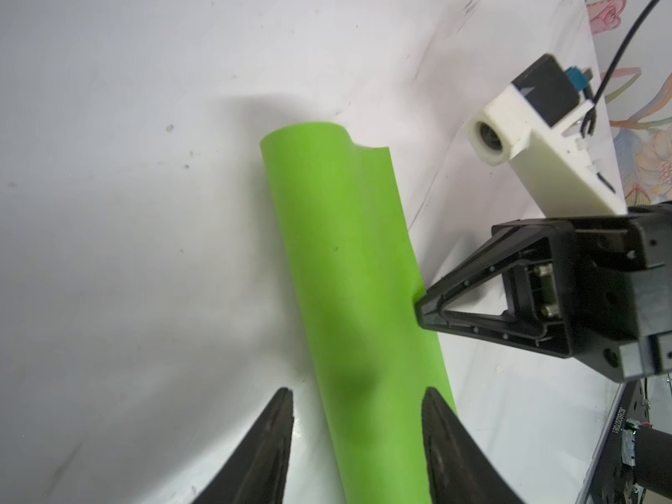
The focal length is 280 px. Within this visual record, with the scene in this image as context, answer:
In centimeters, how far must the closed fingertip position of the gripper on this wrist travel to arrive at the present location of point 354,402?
1.7

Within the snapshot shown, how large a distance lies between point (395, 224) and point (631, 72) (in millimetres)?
583

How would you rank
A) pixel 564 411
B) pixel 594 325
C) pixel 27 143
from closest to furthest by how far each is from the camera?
pixel 27 143 < pixel 594 325 < pixel 564 411

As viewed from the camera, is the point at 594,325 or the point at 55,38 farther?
the point at 594,325

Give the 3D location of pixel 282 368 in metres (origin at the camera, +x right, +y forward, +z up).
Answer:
(-0.022, 0.126, -0.047)

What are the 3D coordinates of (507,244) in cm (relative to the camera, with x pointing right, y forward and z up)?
(9.5, 14.9, 0.4)

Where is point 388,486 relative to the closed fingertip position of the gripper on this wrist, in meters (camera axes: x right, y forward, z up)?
(0.014, 0.017, -0.038)

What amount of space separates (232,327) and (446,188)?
15.4 centimetres

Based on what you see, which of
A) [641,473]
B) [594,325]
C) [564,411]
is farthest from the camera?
[641,473]

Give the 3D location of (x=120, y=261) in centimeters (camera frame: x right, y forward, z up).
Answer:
(-7.1, 10.0, -0.3)

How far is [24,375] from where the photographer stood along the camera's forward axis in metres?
0.088

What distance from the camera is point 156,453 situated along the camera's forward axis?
0.103 metres

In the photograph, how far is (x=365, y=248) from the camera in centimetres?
11.1

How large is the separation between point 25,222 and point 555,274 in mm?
209

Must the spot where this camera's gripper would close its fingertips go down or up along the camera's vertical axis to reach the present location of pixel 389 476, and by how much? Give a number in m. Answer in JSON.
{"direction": "down", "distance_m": 0.034}

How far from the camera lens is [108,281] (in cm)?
9.8

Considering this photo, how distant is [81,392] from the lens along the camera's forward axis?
0.094 metres

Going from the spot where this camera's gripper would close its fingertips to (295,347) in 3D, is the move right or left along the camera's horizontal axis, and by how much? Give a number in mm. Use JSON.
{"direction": "left", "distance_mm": 24}

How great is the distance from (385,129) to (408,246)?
0.066m

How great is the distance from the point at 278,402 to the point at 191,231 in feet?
0.216

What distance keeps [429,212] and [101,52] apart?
0.165m

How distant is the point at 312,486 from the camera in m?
0.130

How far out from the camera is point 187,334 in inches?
4.29

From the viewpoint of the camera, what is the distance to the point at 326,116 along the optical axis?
143mm

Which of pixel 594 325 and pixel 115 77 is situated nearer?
pixel 115 77

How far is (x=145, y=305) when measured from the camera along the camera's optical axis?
0.103 m

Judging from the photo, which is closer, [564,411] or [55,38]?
[55,38]
